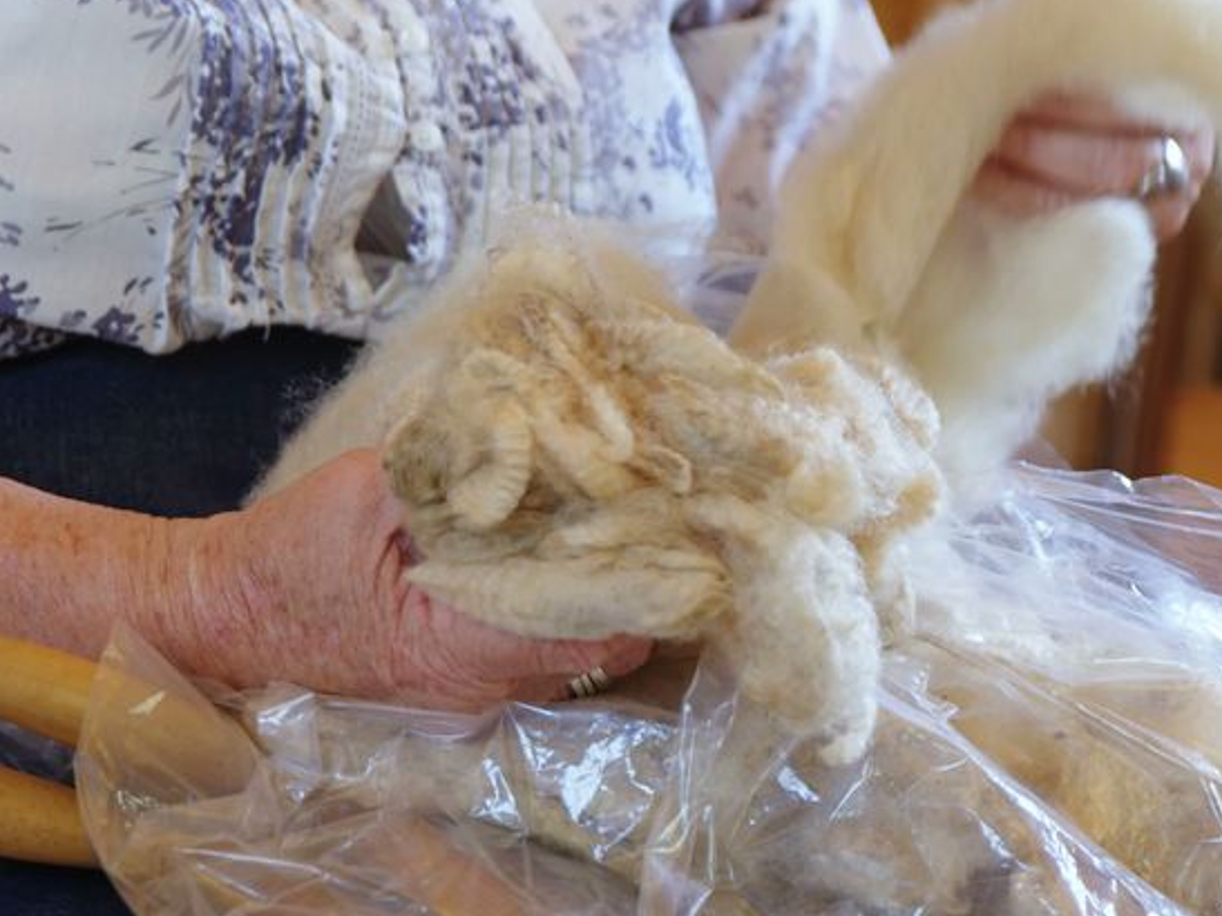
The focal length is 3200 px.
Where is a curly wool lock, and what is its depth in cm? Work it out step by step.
Position in the image: (666, 485)
Opposite edges: (425, 387), (908, 590)
Span in pixels = √((908 - 425)² + (590 - 387)²) = 524 px
Actual span ≈ 14.9 cm
Depth = focal length · actual span / span in pixels = 3200 · 14.9 / 524 = 91.0 cm
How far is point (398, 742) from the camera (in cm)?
98.0
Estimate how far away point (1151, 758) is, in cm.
99.6
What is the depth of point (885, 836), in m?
0.952
